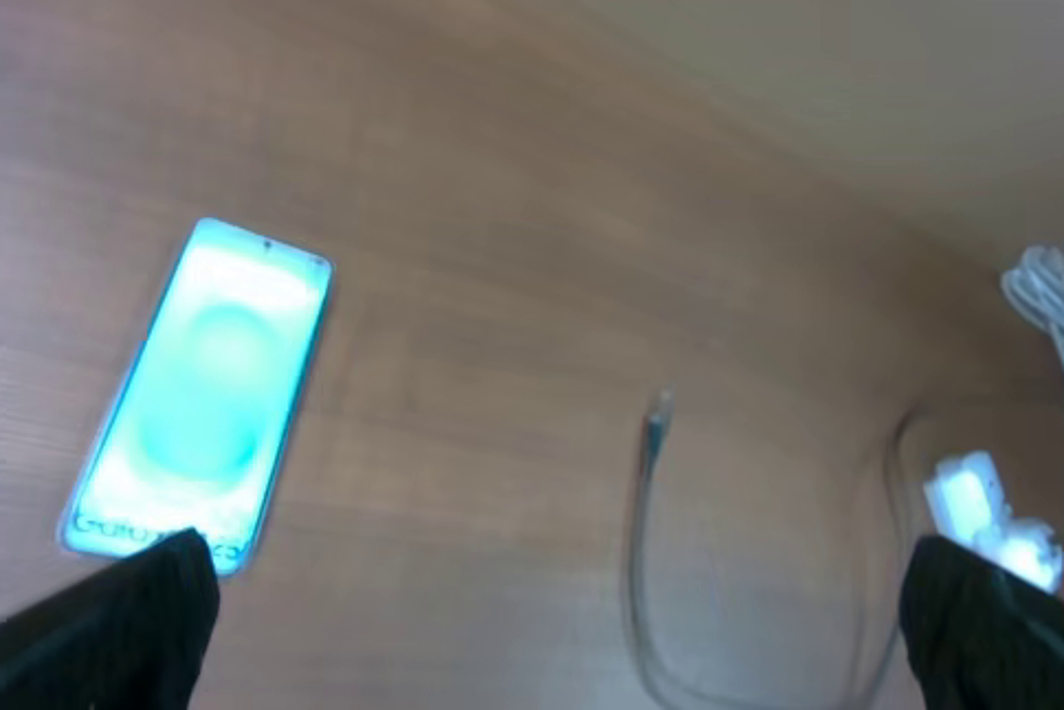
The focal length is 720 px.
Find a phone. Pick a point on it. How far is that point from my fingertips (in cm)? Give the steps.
Where the fingertips would meet: pixel (564, 568), depth ~ 9.5 cm
Phone: pixel (190, 442), depth ~ 30.6 cm
Forward = object depth - fingertip depth = 30.6 - 9.5 = 21.1 cm
Right of the fingertips ~ -16.4 cm
Down from the fingertips ~ 2.1 cm
Total distance = sqrt(forward**2 + right**2 + down**2) = sqrt(21.1**2 + (-16.4)**2 + 2.1**2) = 26.8 cm
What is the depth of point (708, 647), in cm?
42.2
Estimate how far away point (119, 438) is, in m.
0.294
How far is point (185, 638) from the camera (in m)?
0.087
